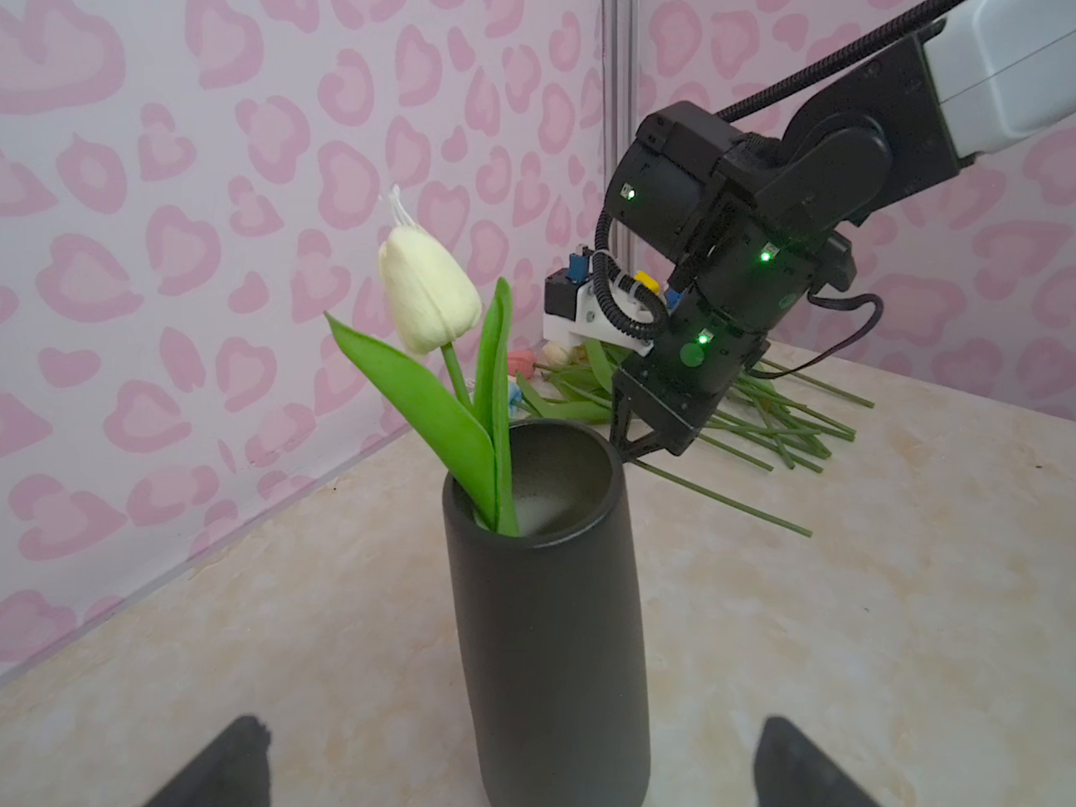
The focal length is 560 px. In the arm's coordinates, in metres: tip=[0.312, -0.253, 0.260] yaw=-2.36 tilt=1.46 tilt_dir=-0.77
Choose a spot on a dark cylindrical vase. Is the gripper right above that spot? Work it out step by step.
Dark cylindrical vase: pixel (549, 648)
Where the gripper would land: below the image
Gap right in the image ≈ 0.008 m
Gap up in the image ≈ 0.083 m
Image right, in the arm's axes = (cos(yaw), sin(yaw)) = (cos(-2.36), sin(-2.36)) = (-0.710, -0.704)
Image up, in the arm's axes = (-sin(yaw), cos(yaw)) = (0.704, -0.710)
Move = gap right * image right + gap up * image up = 0.008 * (-0.710, -0.704) + 0.083 * (0.704, -0.710) = (0.053, -0.065) m
Goal = tip + move = (0.312, -0.253) + (0.053, -0.065) = (0.365, -0.318) m
Length of the move = sqrt(0.053^2 + (-0.065)^2) = 0.084 m
Lined up (within 0.02 m)? 0.084 >= 0.02, so no
